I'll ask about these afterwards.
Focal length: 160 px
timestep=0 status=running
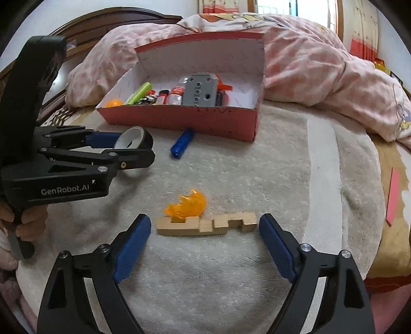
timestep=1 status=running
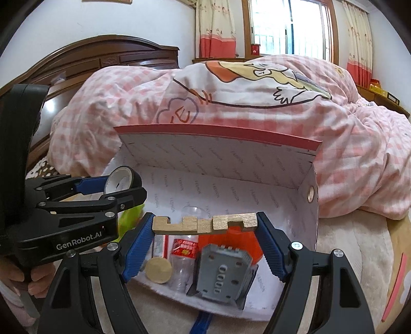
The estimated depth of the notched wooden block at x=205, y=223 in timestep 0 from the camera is 12 cm.
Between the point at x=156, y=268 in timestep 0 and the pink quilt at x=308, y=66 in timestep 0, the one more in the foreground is the point at x=156, y=268 in timestep 0.
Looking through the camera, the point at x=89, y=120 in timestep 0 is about 30 cm away.
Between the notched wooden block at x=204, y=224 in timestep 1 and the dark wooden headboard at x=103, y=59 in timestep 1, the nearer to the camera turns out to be the notched wooden block.
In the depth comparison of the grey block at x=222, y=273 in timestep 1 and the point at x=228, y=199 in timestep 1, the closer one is the grey block at x=222, y=273 in timestep 1.
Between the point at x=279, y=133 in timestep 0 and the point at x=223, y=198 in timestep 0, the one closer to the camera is the point at x=223, y=198 in timestep 0.
